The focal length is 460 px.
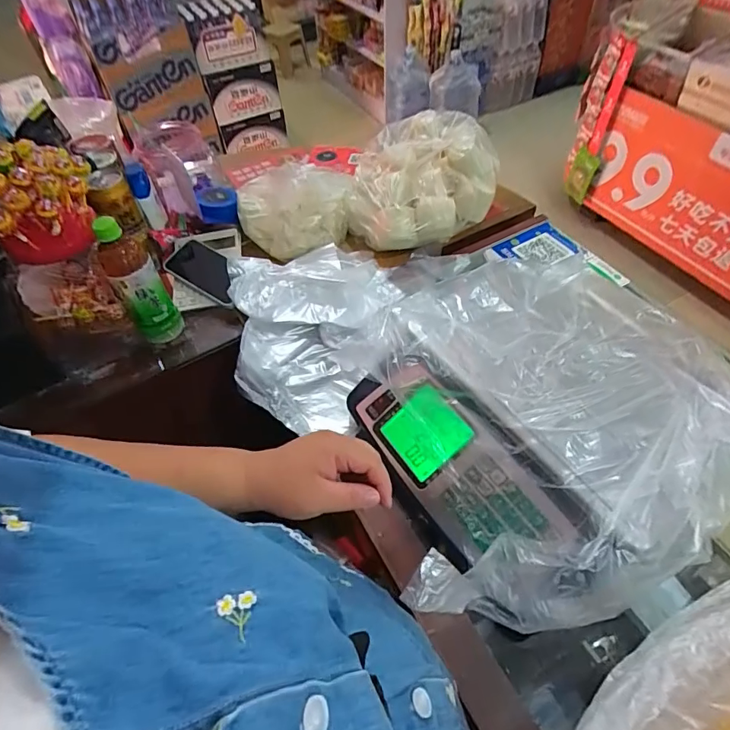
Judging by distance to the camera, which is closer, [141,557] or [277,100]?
[141,557]

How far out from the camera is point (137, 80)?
2032 millimetres

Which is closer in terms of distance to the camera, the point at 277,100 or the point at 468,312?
the point at 468,312

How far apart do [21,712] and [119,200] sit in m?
0.746

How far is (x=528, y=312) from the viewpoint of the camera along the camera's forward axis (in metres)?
0.576

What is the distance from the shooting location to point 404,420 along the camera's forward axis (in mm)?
582

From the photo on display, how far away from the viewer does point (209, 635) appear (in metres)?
0.218

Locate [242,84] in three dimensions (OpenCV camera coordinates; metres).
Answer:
(-0.633, -1.448, 2.366)

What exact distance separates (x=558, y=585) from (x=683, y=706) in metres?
0.105

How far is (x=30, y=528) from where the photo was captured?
0.679 feet

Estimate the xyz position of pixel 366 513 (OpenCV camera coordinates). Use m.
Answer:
(0.001, 0.181, 0.560)

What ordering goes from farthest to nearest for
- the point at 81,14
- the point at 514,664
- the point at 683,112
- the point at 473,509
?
1. the point at 81,14
2. the point at 683,112
3. the point at 514,664
4. the point at 473,509

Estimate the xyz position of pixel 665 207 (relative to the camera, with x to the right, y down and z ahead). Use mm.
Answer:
(1263, -662, 1928)

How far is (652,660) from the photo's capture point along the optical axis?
34.2 centimetres

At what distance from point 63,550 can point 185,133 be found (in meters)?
0.882

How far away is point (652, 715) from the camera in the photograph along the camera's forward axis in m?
0.320

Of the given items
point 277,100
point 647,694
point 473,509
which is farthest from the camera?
point 277,100

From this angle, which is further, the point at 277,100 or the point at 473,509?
the point at 277,100

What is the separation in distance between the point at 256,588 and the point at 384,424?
0.364 metres

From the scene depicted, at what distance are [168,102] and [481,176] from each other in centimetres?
202.2

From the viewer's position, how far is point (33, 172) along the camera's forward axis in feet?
1.821

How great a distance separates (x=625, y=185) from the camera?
204.2cm

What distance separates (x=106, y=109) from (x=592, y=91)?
6.364 ft
